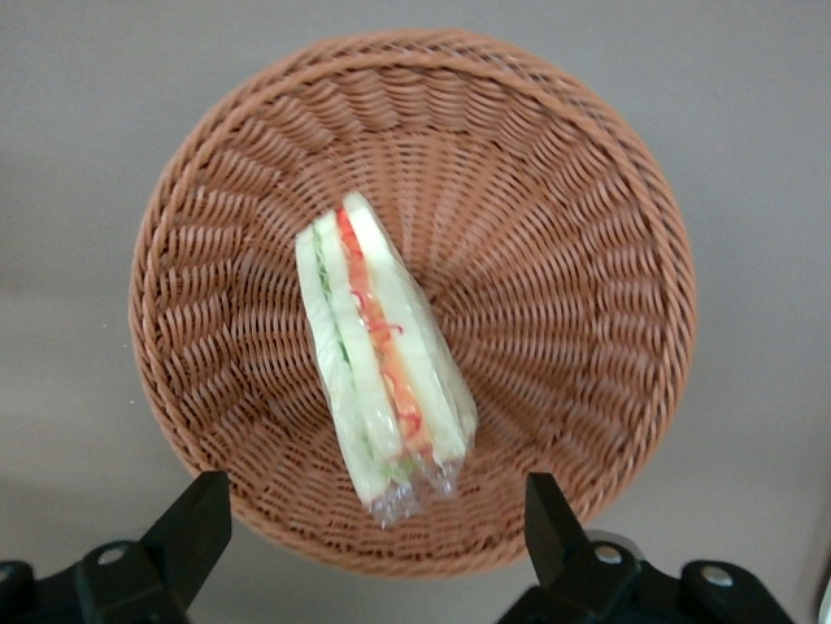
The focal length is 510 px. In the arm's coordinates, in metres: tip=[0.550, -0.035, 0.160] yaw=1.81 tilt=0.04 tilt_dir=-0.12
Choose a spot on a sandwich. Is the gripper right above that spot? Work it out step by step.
Sandwich: pixel (383, 352)
Where the gripper would land: (389, 432)
Offset right in the picture ≈ -0.004 m
Offset up in the picture ≈ 0.026 m
Picture right, in the arm's axes = (cos(yaw), sin(yaw)) = (cos(1.81), sin(1.81)) = (-0.237, 0.972)
Picture up, in the arm's axes = (-sin(yaw), cos(yaw)) = (-0.972, -0.237)
Move = offset right × picture right + offset up × picture up = -0.004 × (-0.237, 0.972) + 0.026 × (-0.972, -0.237) = (-0.024, -0.010) m
Target = tip + move = (0.550, -0.035) + (-0.024, -0.010) = (0.526, -0.045) m
Distance to move = √((-0.024)² + (-0.010)²) = 0.026 m
Lined up (within 0.02 m)? 0.026 ≥ 0.02, so no
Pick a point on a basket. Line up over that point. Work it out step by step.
Basket: pixel (571, 248)
Where the gripper would land: (389, 432)
Offset right in the picture ≈ 0.100 m
Offset up in the picture ≈ 0.063 m
Picture right, in the arm's axes = (cos(yaw), sin(yaw)) = (cos(1.81), sin(1.81)) = (-0.237, 0.972)
Picture up, in the arm's axes = (-sin(yaw), cos(yaw)) = (-0.972, -0.237)
Move = offset right × picture right + offset up × picture up = 0.100 × (-0.237, 0.972) + 0.063 × (-0.972, -0.237) = (-0.085, 0.082) m
Target = tip + move = (0.550, -0.035) + (-0.085, 0.082) = (0.465, 0.047) m
Distance to move = √((-0.085)² + 0.082²) = 0.118 m
Lined up to begin with (within 0.02 m)? 0.118 ≥ 0.02, so no
